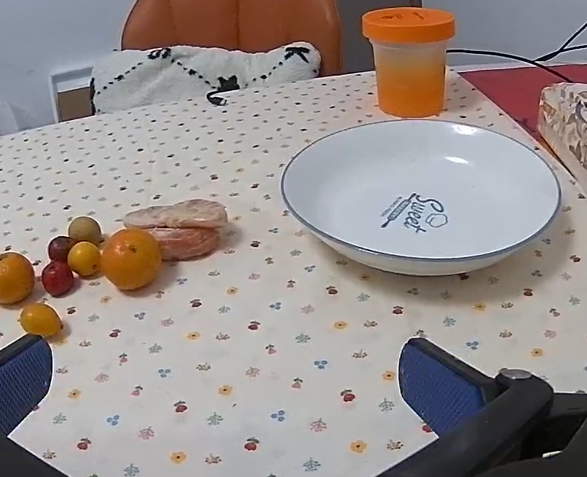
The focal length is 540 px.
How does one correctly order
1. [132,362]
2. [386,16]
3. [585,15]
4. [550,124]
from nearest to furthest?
[132,362] → [550,124] → [386,16] → [585,15]

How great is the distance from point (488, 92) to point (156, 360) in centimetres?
50.1

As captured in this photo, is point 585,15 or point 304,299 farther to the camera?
point 585,15

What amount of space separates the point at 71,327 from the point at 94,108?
81.2 centimetres

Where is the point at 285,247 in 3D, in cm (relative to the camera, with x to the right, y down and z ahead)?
(-0.6, 0.7, 38.9)

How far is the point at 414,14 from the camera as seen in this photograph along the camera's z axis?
0.537 m

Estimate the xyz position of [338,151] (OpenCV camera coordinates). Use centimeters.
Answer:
(3.8, -7.1, 44.5)

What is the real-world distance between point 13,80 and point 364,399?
186.1 centimetres

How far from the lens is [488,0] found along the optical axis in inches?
53.22

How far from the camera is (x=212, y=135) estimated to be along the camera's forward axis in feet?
1.867

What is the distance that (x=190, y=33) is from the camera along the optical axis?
1061mm

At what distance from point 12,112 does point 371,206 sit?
1.556 meters

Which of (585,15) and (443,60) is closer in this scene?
(443,60)

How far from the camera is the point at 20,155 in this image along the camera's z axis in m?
0.589

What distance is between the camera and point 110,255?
346mm

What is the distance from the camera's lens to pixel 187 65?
97.9 cm

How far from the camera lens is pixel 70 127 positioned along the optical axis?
648 millimetres

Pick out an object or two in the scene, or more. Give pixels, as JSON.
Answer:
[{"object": "plate", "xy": [484, 254]}]
